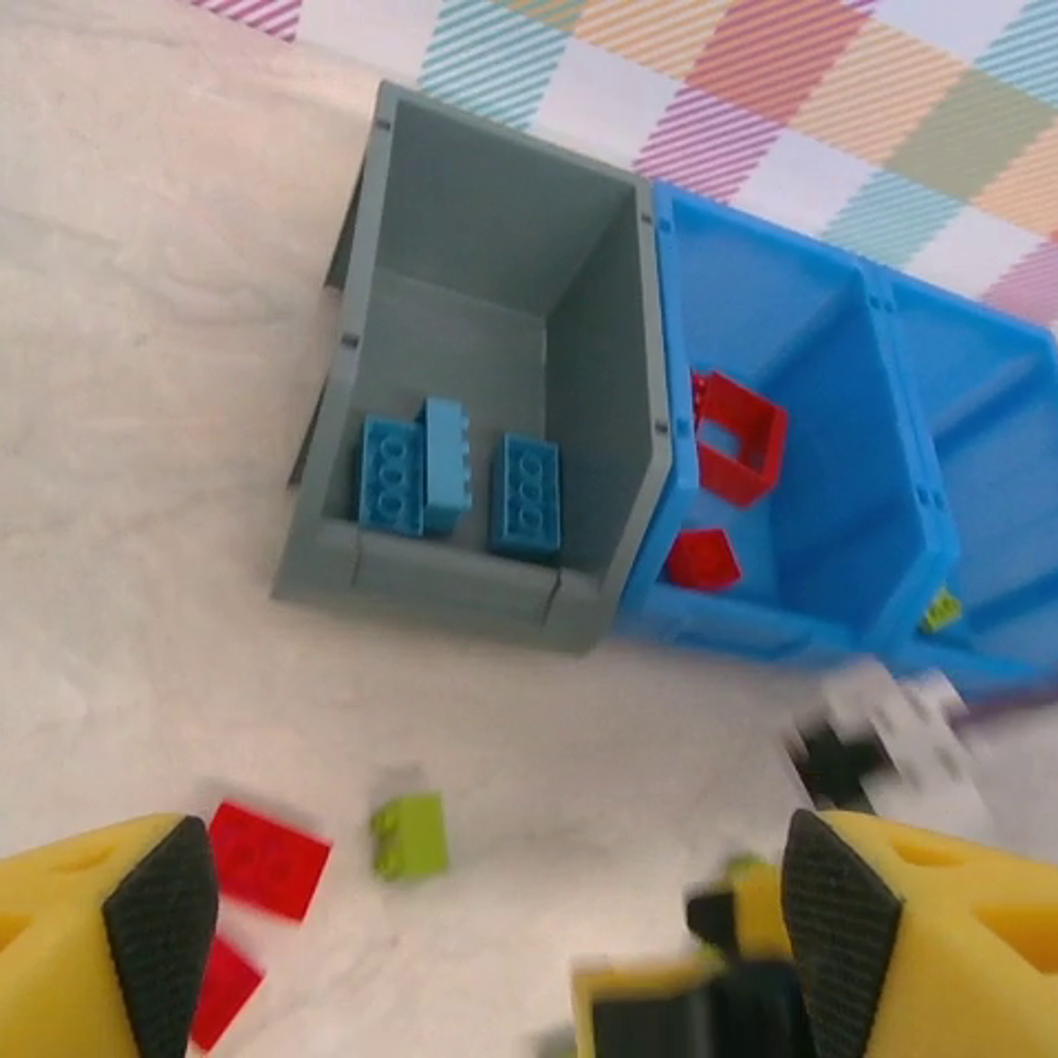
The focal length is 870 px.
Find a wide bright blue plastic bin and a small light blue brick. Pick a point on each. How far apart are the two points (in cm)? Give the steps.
Wide bright blue plastic bin: pixel (845, 556), depth: about 47.7 cm
Small light blue brick: pixel (389, 463), depth: about 43.4 cm
Difference in the image plane: about 25.1 cm
Depth difference = 47.7 - 43.4 = 4.3 cm
Total distance = sqrt(difference in the image plane^2 + depth difference^2) = sqrt(25.1^2 + 4.3^2) = 25.5 cm
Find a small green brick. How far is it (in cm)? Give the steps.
Position in the image: (408, 825)
Edges: (404, 797), (413, 878)
Apparent size = sqrt((413 - 404)^2 + (878 - 797)^2) = 81 px
Physical size: about 3.1 cm
Distance = focal length * physical size / apparent size = 870 * 3.1 / 81 = 33.3 cm
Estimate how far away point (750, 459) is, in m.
0.546
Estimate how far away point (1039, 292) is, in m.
0.759
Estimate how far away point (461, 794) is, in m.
0.396
